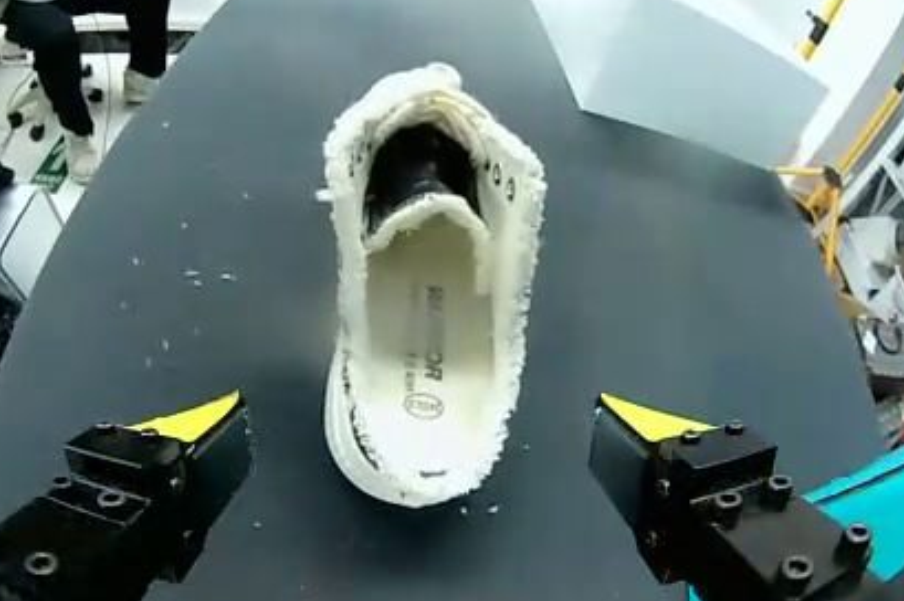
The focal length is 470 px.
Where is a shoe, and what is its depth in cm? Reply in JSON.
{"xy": [429, 270], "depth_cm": 23.4}
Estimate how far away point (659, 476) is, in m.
0.070
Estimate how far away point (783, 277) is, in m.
0.342
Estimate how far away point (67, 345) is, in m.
0.187
